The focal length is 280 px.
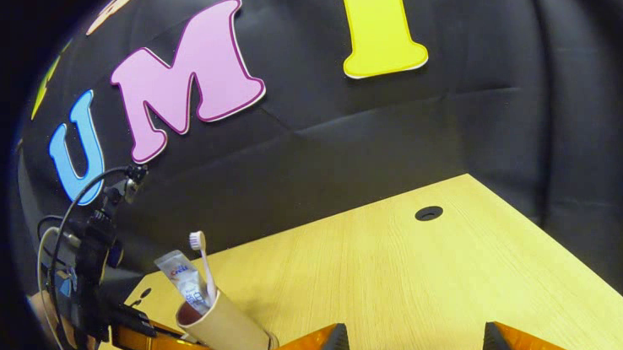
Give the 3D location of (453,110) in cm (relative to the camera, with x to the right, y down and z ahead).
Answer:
(28.3, -16.3, 49.9)

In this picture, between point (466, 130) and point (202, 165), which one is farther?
point (202, 165)

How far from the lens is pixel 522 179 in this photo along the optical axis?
0.491 m

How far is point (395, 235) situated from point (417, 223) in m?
0.049

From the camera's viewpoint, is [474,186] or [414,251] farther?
[474,186]

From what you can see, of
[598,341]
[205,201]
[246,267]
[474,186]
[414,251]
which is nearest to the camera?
[598,341]

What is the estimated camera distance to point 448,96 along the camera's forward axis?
486mm

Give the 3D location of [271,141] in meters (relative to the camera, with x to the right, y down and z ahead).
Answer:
(-0.085, -0.078, 0.554)

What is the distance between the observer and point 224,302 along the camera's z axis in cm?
27.2

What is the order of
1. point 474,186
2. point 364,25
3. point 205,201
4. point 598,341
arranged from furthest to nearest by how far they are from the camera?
point 205,201
point 474,186
point 364,25
point 598,341

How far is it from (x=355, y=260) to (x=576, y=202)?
1.626ft

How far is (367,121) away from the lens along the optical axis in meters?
0.529

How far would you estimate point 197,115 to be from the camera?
52.6cm

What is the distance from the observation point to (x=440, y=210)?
1.468ft

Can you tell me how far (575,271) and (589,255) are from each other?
365 millimetres

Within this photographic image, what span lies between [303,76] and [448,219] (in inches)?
15.85

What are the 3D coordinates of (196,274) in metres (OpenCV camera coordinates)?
(-0.143, 0.118, 0.276)

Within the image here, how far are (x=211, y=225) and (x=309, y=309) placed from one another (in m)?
0.415

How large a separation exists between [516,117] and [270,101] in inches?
20.37

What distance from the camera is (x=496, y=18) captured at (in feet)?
1.273

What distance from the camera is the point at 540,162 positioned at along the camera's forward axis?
455 millimetres

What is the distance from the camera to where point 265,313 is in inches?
14.20
